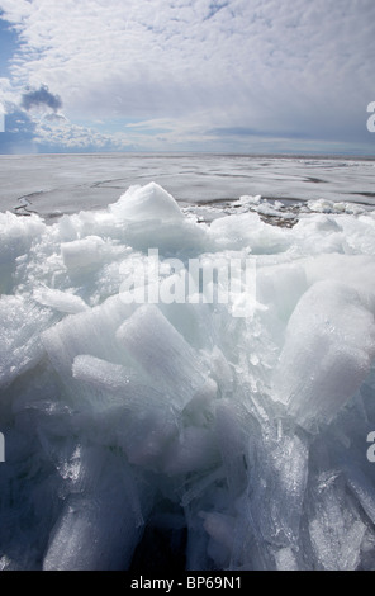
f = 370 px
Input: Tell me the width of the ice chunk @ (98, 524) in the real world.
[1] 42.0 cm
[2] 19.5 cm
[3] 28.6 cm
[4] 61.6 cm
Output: [2] 19.5 cm
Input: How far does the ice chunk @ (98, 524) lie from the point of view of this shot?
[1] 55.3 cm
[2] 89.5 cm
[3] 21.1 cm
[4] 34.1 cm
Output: [2] 89.5 cm
